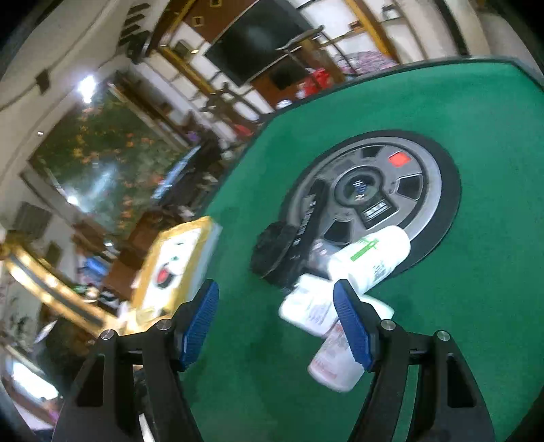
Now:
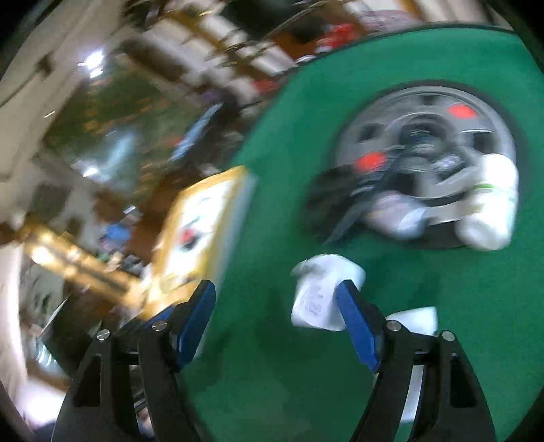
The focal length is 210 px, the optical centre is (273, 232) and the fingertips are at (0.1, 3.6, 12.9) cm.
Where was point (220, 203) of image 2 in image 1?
[191, 248]
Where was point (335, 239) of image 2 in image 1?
[282, 280]
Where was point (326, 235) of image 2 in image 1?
[275, 277]
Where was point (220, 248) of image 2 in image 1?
[190, 288]
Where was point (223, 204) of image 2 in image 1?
[193, 249]
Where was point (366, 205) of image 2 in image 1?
[303, 252]
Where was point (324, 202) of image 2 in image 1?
[271, 251]
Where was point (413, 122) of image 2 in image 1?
[355, 175]
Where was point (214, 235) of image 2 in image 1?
[184, 276]
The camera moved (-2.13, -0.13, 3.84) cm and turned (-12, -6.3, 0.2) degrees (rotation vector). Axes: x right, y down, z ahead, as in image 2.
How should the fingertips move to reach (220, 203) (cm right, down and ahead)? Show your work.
Same point in image 1: (191, 248)
Lens distortion: small
Without the rotation = (191, 248) rotated by (12, 6.3, -0.2) degrees = (216, 204)
Parallax in x = 216 - 220 = -4 px, too small to triangulate
Estimated depth ~ 31.8 cm
Right of the camera ~ -8.3 cm
Down from the camera ~ -4.6 cm
Offset = (right, down, depth) - fingertips = (-8.3, -4.6, 31.8) - (0.1, 3.6, 12.9) = (-8.4, -8.2, 18.9) cm
If I closed now, would that point be between the fingertips? no
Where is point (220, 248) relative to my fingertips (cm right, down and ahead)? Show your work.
Same point in image 1: (190, 288)
Lens distortion: small
Without the rotation = (190, 288) rotated by (12, 6.3, -0.2) degrees = (218, 242)
Parallax in y = 242 - 248 = -6 px, too small to triangulate
Estimated depth ~ 28.8 cm
Right of the camera ~ -7.4 cm
Down from the camera ~ 2.3 cm
Offset = (right, down, depth) - fingertips = (-7.4, 2.3, 28.8) - (0.1, 3.6, 12.9) = (-7.5, -1.3, 15.9) cm
If I closed now, would that point be between the fingertips? no
